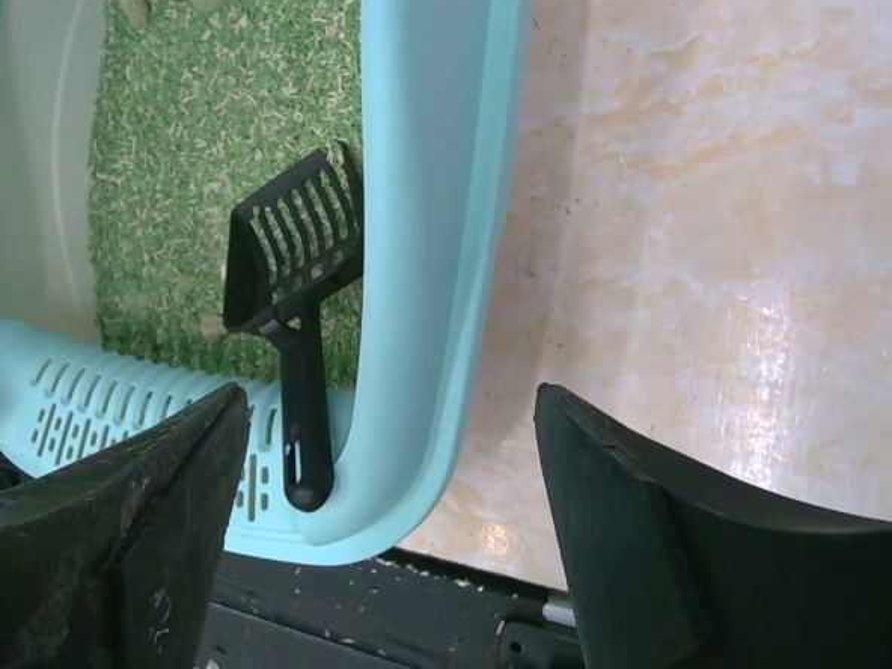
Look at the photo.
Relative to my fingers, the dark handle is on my left.
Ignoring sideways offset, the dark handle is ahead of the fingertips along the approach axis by 37 mm.
